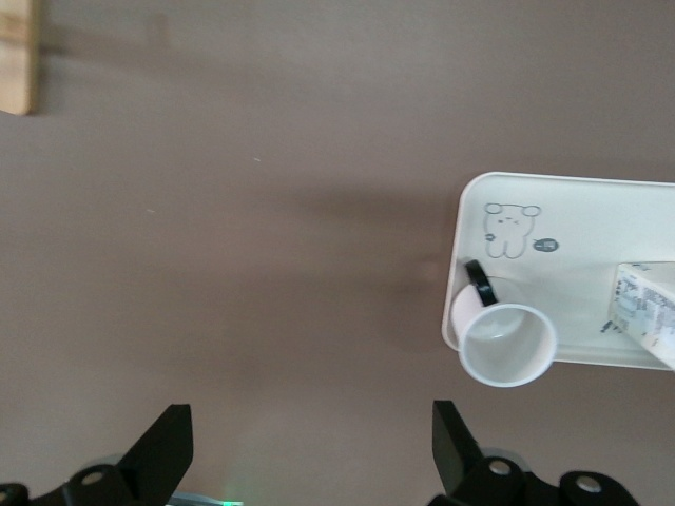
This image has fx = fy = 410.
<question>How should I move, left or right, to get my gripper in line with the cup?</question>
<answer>Right</answer>
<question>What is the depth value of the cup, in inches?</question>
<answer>~19.1 inches</answer>
